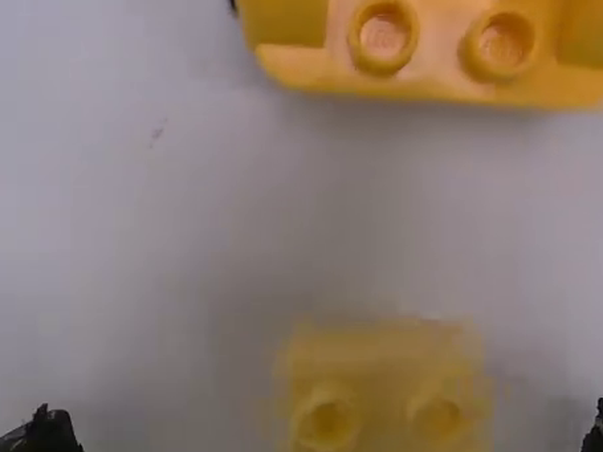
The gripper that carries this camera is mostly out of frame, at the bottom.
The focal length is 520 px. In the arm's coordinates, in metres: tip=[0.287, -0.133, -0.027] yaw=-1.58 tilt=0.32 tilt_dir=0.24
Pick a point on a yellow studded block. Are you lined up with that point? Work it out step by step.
Yellow studded block: pixel (388, 440)
Where the gripper would land: (328, 441)
Offset right in the picture ≈ 0.011 m
Offset up in the picture ≈ 0.006 m
Picture right, in the arm's axes = (cos(yaw), sin(yaw)) = (cos(-1.58), sin(-1.58)) = (-0.009, -1.000)
Picture up, in the arm's axes = (-sin(yaw), cos(yaw)) = (1.000, -0.009)
Move = offset right × picture right + offset up × picture up = 0.011 × (-0.009, -1.000) + 0.006 × (1.000, -0.009) = (0.006, -0.011) m
New position = tip + move = (0.287, -0.133) + (0.006, -0.011) = (0.293, -0.144) m
Length of the move = √(0.006² + (-0.011)²) = 0.013 m
Lined up (within 0.02 m)? 0.013 < 0.02, so yes
